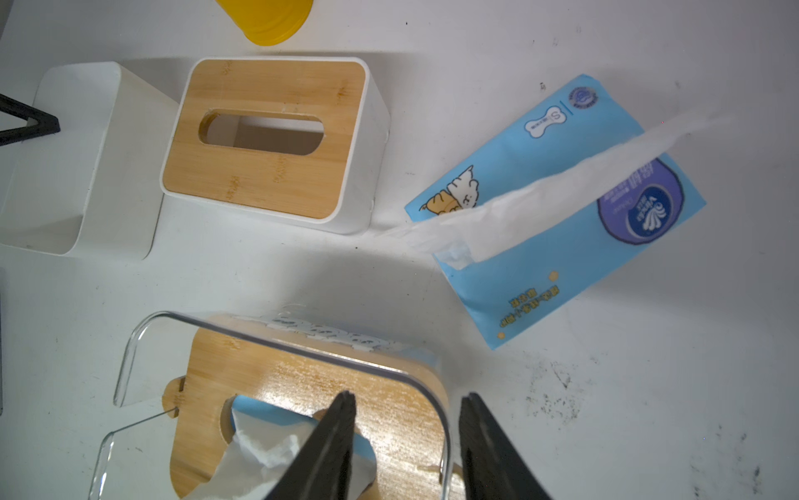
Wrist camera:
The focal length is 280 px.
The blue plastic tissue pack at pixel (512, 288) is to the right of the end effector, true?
Yes.
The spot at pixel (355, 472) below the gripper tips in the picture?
Yes.
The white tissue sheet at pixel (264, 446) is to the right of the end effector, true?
No.
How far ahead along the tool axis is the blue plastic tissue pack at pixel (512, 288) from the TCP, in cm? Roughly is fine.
7
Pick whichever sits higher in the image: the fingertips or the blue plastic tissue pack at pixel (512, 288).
The blue plastic tissue pack at pixel (512, 288).
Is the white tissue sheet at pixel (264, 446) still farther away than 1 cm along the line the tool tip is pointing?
Yes.
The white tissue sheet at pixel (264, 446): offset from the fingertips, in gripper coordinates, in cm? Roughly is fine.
left by 7, then down by 6, then forward by 3
